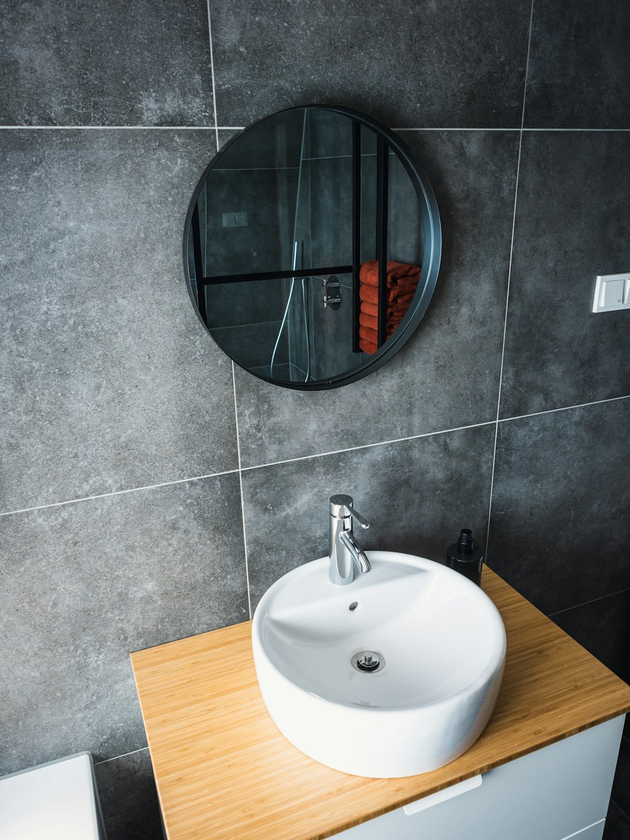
Say the depth of the round wall mirror seen at (312, 246). (in feet) Just the number. 5.3
Along the viewing direction, how far away is the black mirror frame seen at (425, 266) (feet)? Just the number. 5.5
How far does the black soap dispenser seen at (465, 557) lie from the point of view of this shot (feet)? Just the number. 5.8
How far is the round wall mirror seen at (312, 246) from the spot at (627, 401) (feet)? Just the number. 2.8
